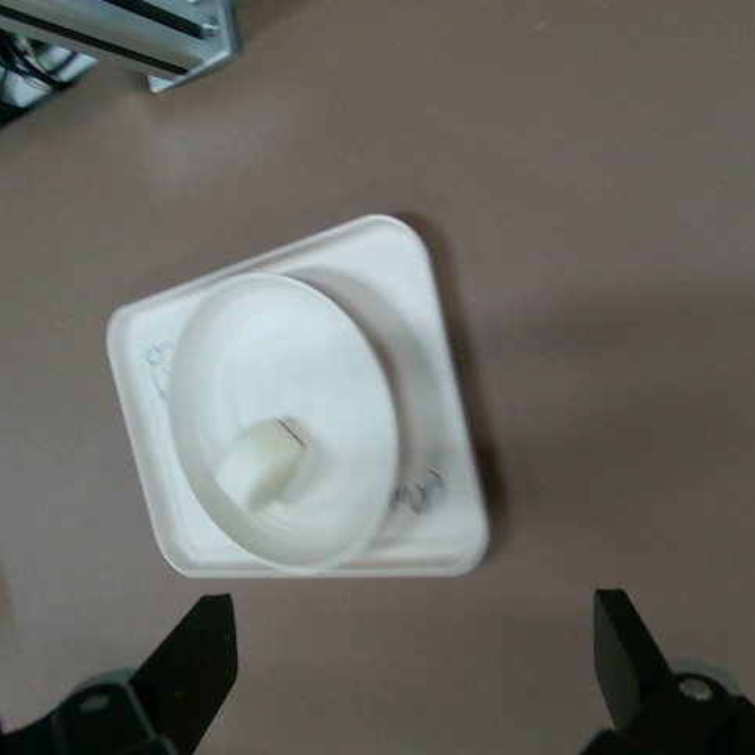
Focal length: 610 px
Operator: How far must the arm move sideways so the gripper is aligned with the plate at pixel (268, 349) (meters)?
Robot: 0.117 to the left
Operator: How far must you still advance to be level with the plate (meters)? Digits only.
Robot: 0.267
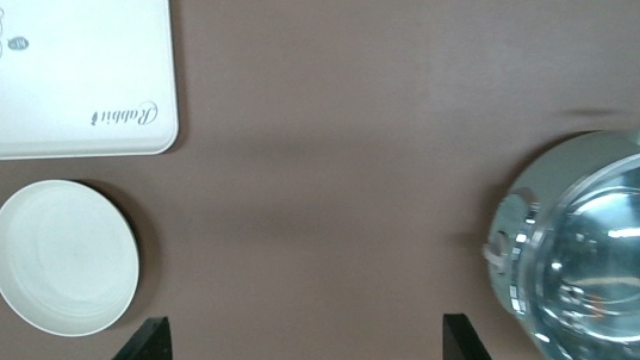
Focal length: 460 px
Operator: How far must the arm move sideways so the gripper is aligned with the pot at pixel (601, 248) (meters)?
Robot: 0.279 to the right
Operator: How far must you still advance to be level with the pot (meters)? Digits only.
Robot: 0.289
